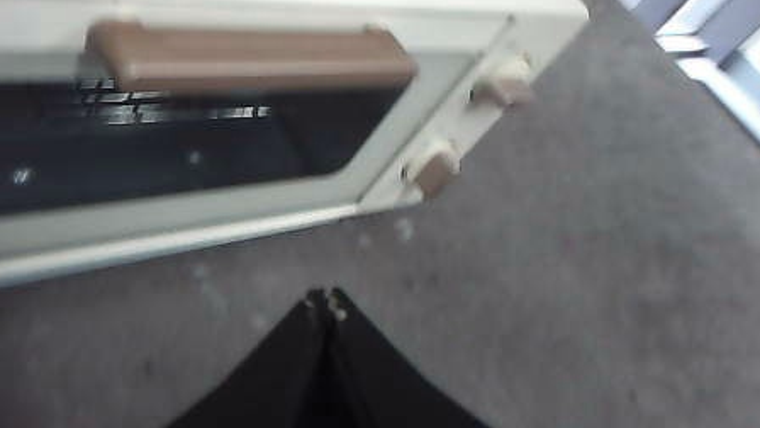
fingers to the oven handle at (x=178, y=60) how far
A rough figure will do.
16 centimeters
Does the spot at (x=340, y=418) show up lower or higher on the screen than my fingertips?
lower
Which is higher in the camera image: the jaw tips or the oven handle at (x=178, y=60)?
the oven handle at (x=178, y=60)
